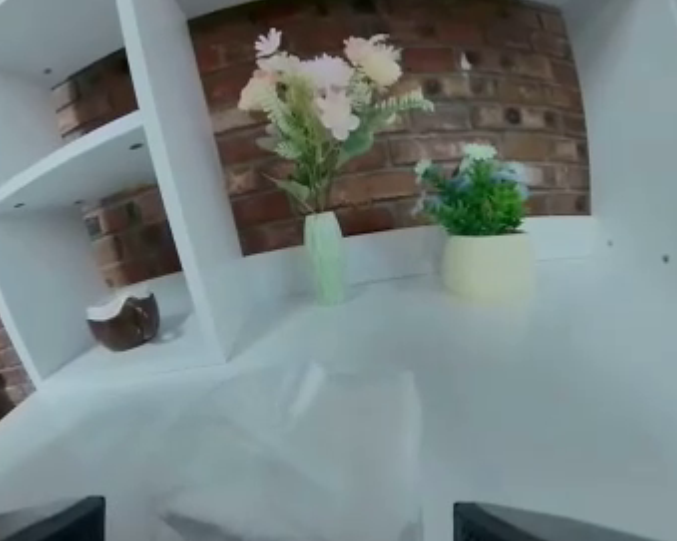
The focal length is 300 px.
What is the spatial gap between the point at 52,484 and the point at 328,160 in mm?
407

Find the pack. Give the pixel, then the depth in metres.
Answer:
(308, 480), 0.128 metres

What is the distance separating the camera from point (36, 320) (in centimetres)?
27.6

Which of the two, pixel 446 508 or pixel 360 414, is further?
pixel 360 414

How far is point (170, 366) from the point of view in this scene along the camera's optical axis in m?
0.27

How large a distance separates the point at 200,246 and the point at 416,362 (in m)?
0.23

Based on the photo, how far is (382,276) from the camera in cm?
53.0

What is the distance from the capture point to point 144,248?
53.9 centimetres

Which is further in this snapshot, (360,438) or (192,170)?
(192,170)

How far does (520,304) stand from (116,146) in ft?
1.54

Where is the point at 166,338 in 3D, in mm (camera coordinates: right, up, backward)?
(-220, -80, -341)

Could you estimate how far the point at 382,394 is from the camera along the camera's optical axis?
0.20m

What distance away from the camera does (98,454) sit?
0.482ft

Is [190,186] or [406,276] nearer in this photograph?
[190,186]

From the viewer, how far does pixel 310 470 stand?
0.443ft

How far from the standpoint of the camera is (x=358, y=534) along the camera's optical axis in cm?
9.6

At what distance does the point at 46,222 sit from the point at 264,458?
0.48 m

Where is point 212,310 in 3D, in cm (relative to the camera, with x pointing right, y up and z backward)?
(-12.2, -3.5, -27.7)
